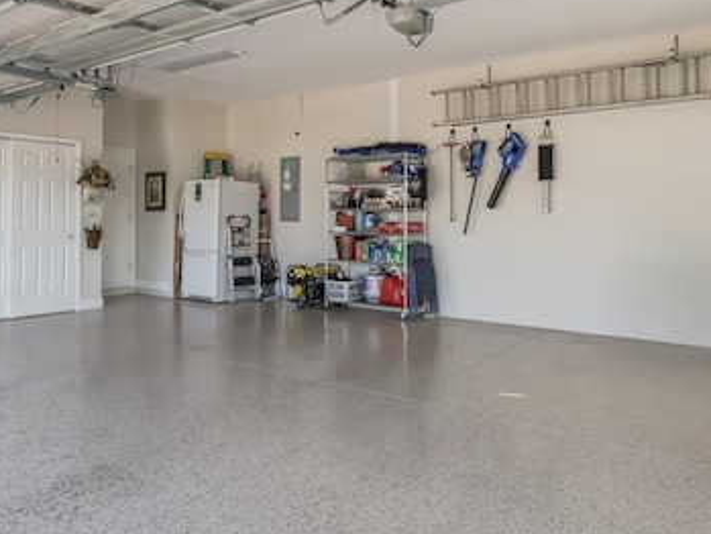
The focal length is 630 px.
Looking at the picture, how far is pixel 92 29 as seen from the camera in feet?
13.5

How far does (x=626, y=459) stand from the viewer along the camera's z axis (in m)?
3.31

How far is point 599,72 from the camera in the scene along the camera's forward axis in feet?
20.3

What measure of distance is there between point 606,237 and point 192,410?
4.40 meters

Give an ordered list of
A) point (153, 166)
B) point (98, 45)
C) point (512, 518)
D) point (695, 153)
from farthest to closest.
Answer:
point (153, 166), point (695, 153), point (98, 45), point (512, 518)

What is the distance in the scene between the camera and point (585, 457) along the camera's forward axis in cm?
333

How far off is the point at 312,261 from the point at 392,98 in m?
2.53

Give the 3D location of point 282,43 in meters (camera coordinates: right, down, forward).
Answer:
(-0.71, -2.16, 5.87)

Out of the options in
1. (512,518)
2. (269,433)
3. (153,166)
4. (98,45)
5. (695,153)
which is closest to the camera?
(512,518)

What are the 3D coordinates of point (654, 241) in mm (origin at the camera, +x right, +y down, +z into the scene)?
(2841, -264, 6072)

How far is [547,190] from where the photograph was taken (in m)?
6.66

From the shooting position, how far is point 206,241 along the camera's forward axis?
860 cm

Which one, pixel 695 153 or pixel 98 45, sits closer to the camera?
pixel 98 45

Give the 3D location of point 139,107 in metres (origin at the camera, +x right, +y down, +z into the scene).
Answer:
(-3.26, -2.43, 9.23)

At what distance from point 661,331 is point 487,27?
3.28m

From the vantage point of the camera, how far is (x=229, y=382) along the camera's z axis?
15.3ft

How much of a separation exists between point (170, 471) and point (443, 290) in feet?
16.2

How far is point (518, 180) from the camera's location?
6.87m

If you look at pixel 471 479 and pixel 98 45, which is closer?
pixel 471 479

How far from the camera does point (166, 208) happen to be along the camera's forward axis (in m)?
9.15

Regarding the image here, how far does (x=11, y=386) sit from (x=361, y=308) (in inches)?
174

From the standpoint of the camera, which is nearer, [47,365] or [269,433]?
[269,433]

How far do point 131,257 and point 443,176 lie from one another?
508 cm
